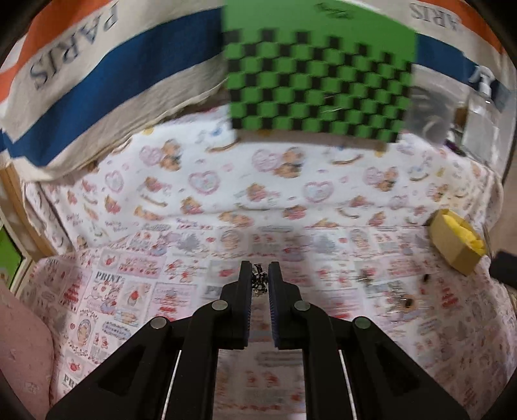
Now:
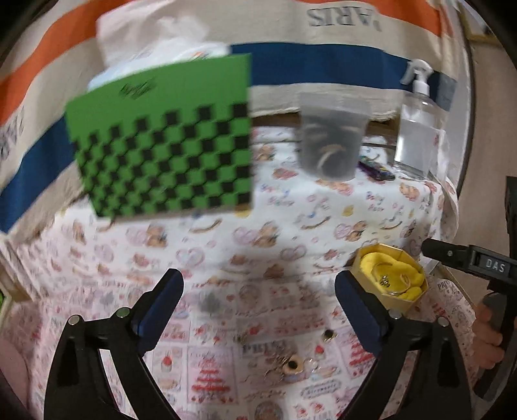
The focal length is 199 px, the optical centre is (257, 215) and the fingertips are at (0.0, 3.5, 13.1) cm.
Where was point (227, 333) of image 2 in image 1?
[349, 275]
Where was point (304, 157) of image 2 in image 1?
[410, 121]
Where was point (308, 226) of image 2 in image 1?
[414, 179]
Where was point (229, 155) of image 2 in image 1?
[395, 97]
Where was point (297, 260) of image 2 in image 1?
[397, 210]
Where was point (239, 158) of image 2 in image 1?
[401, 102]
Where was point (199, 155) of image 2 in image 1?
[376, 89]
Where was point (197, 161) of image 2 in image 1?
[373, 94]
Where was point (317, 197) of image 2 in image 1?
[426, 154]
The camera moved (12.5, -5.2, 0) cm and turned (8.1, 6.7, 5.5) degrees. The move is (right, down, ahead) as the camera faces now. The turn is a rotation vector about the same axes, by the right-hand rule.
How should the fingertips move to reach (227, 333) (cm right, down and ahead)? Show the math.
Same point in image 1: (349, 275)
Lens distortion: too large to triangulate
Depth by eye ≈ 20.4 cm
Right of the camera ≈ -3.5 cm
Down from the camera ≈ 14.1 cm
Offset = (right, down, depth) − fingertips = (-3.5, 14.1, 20.4) − (0.0, 3.5, 13.1) = (-3.5, 10.6, 7.3) cm
Between the fingers? no
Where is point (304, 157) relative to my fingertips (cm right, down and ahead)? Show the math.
Same point in image 1: (410, 121)
Lens distortion: too large to triangulate
Depth by eye ≈ 24.2 cm
Right of the camera ≈ 6.1 cm
Down from the camera ≈ -7.5 cm
Offset = (right, down, depth) − fingertips = (6.1, -7.5, 24.2) − (0.0, 3.5, 13.1) = (6.1, -11.0, 11.1) cm
Between the fingers? no
